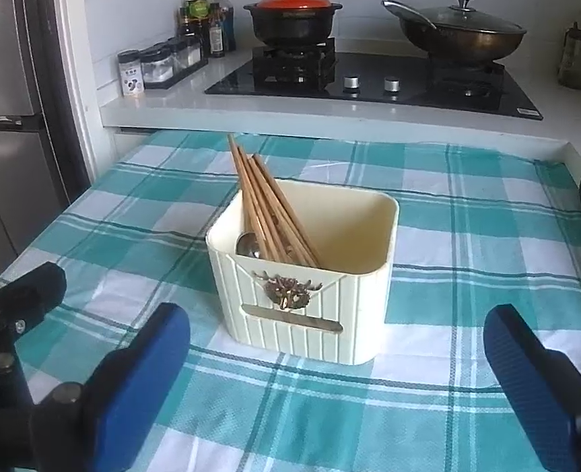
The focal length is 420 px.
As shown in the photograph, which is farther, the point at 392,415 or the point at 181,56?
the point at 181,56

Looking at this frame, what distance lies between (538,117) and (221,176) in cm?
64.8

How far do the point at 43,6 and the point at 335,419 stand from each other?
0.936 m

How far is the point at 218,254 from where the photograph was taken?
353 millimetres

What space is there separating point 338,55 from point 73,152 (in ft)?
2.609

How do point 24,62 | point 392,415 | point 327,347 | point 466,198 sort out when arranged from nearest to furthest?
1. point 392,415
2. point 327,347
3. point 466,198
4. point 24,62

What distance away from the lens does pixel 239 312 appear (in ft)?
1.282

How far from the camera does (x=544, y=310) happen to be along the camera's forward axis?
0.411 meters

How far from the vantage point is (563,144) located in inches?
25.43

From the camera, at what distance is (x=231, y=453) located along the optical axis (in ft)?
1.065

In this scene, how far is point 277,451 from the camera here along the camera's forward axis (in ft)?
1.067

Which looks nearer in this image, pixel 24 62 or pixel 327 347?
pixel 327 347

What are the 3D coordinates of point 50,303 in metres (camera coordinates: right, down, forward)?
(-0.095, 0.029, 0.143)

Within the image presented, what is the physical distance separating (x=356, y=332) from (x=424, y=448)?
12.4 cm

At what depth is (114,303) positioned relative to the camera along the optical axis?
47.3 cm

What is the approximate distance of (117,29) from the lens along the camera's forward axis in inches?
34.48

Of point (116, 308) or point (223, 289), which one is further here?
point (116, 308)

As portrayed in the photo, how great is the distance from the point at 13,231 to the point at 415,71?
140.1 centimetres

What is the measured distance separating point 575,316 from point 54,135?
43.47 inches

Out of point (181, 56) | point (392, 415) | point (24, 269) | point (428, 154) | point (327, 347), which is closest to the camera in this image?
point (392, 415)

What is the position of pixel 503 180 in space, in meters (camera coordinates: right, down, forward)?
(0.368, -0.090, 0.644)

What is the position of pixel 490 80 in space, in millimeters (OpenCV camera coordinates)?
(462, -356, 831)

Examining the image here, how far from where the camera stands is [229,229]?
410 millimetres
